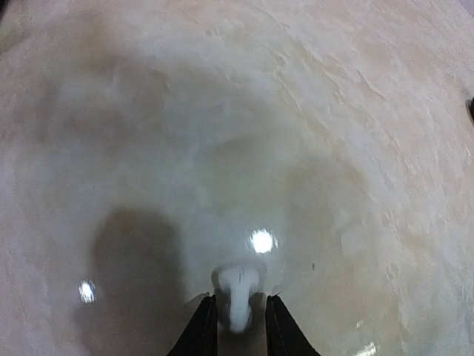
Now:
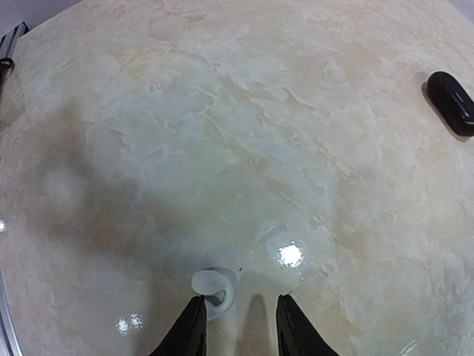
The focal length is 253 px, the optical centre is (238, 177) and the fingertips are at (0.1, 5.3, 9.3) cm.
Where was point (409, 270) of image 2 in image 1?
[451, 277]
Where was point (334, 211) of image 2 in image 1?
[402, 209]
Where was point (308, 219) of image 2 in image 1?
[380, 215]
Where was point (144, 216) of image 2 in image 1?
[196, 188]
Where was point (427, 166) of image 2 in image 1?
[469, 181]
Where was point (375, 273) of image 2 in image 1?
[428, 278]
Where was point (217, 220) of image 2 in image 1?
[291, 203]
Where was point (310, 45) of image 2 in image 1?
[376, 34]
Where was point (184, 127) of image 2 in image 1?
[251, 84]
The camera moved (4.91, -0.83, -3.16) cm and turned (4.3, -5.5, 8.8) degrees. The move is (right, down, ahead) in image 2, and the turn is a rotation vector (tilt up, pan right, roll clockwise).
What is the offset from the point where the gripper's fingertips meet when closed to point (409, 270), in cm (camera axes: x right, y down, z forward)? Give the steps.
In image 1: (451, 277)
Lens distortion: too large to triangulate
Depth ≈ 12.6 cm
Right of the camera ≈ 10.7 cm
Down from the camera ≈ 5.8 cm
From the fingertips = (right, down, depth) − fingertips = (10.7, 5.8, 12.6) − (0.1, 5.3, 9.3) = (10.6, 0.5, 3.3) cm
Between the fingers? no
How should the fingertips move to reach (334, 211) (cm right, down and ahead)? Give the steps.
In image 1: (402, 209)
Lens distortion: too large to triangulate
Depth ≈ 14.2 cm
Right of the camera ≈ 5.7 cm
Down from the camera ≈ 2.0 cm
From the fingertips = (right, down, depth) − fingertips = (5.7, 2.0, 14.2) − (0.1, 5.3, 9.3) = (5.6, -3.3, 4.9) cm
Between the fingers? no
